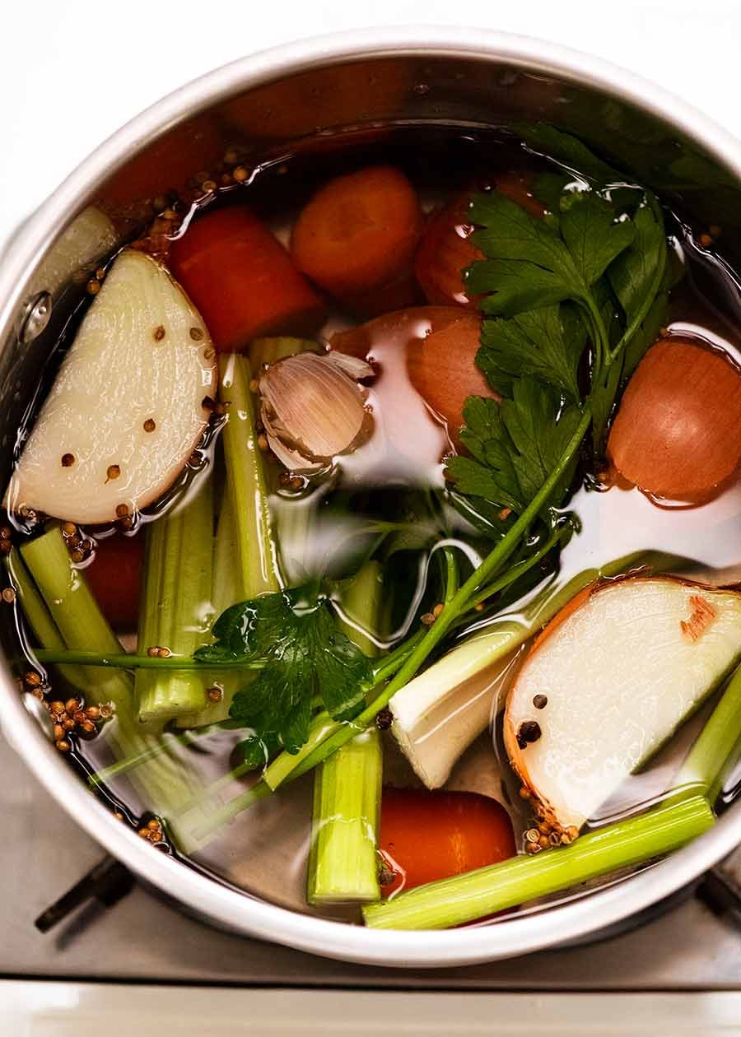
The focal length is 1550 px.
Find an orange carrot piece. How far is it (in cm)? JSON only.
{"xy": [243, 280], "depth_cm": 42.7}
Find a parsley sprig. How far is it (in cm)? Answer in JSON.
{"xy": [289, 666], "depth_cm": 39.6}
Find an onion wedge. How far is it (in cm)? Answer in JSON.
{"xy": [122, 402], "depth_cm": 41.7}
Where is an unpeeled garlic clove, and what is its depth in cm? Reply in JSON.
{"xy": [314, 407], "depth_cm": 42.2}
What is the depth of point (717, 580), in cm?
42.3
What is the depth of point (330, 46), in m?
0.38
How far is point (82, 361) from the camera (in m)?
0.42
